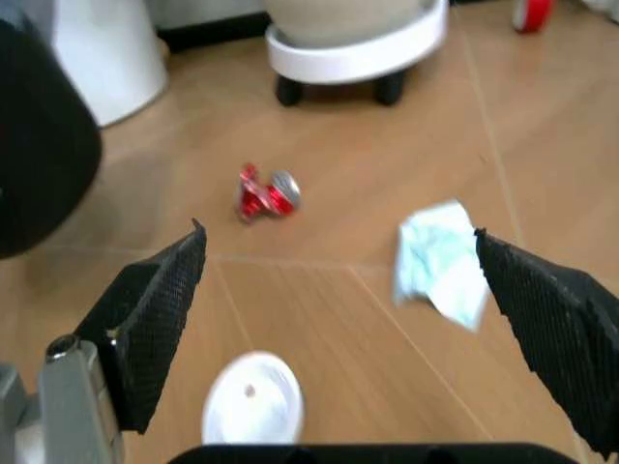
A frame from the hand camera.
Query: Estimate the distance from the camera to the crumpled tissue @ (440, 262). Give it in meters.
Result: 0.368m
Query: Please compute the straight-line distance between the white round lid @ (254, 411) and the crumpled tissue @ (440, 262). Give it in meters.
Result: 0.243m
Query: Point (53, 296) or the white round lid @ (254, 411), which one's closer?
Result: The white round lid @ (254, 411)
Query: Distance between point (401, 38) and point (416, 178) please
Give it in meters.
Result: 0.227m
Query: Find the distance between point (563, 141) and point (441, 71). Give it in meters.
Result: 0.290m
